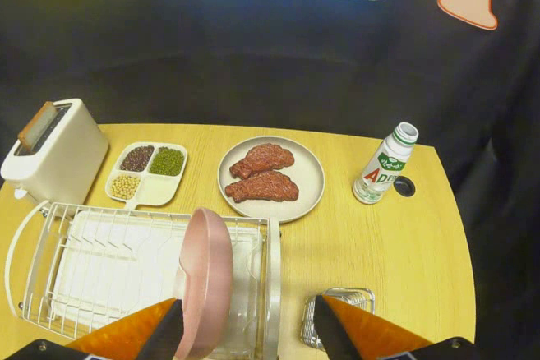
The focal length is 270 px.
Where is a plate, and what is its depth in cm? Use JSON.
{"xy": [303, 173], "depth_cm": 52.2}
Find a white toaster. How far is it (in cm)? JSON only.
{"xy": [51, 168], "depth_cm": 37.1}
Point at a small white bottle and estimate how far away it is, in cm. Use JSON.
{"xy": [384, 168], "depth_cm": 39.2}
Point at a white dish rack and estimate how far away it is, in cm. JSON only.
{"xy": [102, 273], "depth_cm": 39.2}
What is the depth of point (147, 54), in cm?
45.3
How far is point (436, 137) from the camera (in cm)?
59.1
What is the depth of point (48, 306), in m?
0.337
